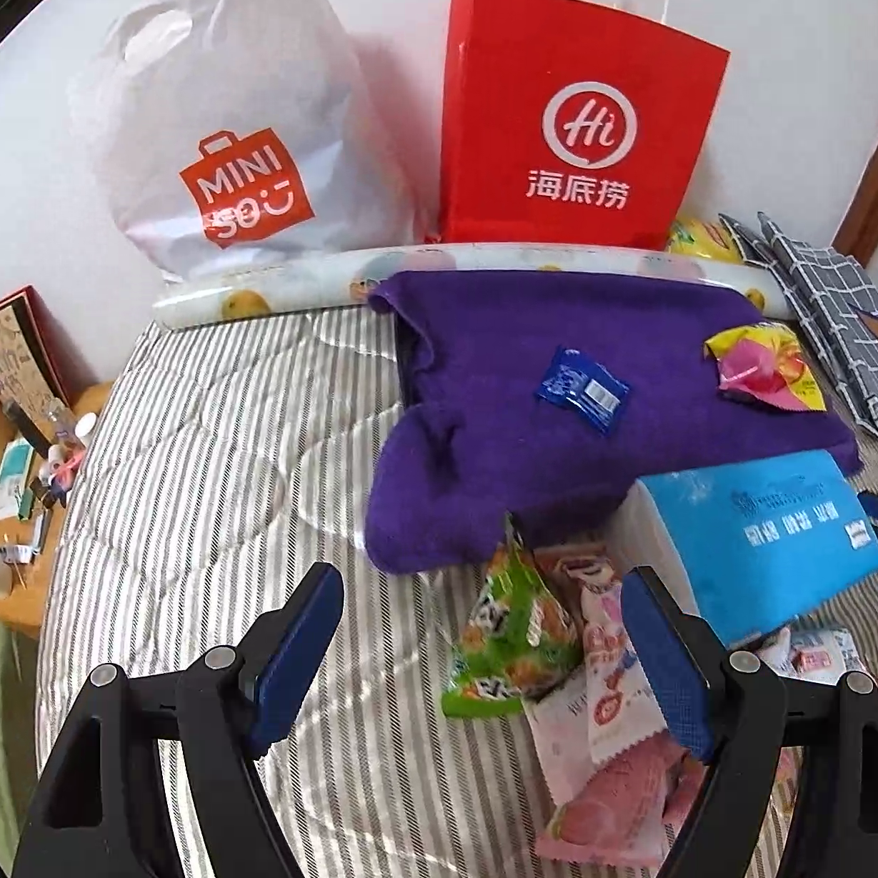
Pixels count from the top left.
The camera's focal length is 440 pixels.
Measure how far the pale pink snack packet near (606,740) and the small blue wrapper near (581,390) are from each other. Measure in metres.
0.202 metres
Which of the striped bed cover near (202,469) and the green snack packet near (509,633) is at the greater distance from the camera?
the striped bed cover
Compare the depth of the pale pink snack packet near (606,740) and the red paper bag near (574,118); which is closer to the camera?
the pale pink snack packet
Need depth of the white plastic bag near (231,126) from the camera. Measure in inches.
7.9 inches
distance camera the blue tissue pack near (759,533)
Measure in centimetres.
16.9 centimetres
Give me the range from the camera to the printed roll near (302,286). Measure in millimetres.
301 millimetres
